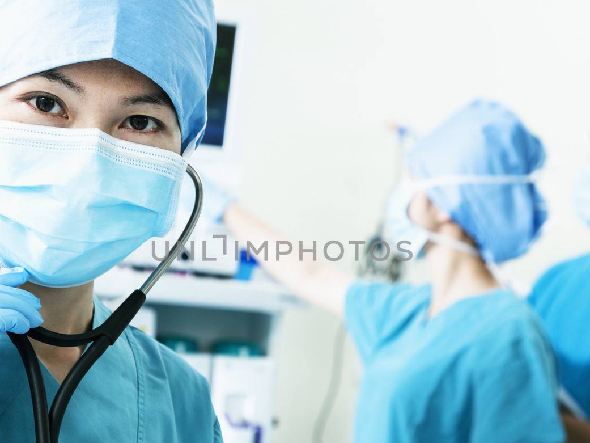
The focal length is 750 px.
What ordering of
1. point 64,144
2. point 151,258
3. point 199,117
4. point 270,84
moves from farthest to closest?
point 270,84 → point 151,258 → point 199,117 → point 64,144

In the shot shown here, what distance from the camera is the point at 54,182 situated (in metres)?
0.68

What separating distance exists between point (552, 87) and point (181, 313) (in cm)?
156

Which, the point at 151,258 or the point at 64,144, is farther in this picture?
the point at 151,258

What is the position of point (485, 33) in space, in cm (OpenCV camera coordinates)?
(65, -64, 260)

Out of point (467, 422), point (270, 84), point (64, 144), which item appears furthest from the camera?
point (270, 84)

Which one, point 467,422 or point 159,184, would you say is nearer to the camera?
point 159,184

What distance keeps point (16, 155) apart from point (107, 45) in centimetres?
13

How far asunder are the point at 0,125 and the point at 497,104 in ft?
3.64

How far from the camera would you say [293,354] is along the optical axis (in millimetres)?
2389

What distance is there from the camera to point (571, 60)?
271cm

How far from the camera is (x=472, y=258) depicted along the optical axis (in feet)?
4.90

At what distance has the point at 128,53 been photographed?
2.32 ft

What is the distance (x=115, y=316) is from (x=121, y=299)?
26.2 inches

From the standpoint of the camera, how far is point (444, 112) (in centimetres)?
256

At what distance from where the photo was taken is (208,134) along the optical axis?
173cm

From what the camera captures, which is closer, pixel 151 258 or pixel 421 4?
pixel 151 258

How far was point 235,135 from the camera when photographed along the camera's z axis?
1740 mm

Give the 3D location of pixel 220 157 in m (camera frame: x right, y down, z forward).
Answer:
(-0.17, -0.15, 1.74)

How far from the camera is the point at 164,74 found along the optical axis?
74cm

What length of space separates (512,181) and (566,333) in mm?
454

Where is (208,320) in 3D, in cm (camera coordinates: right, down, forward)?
(-23, 27, 203)

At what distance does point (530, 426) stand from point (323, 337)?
1184 mm
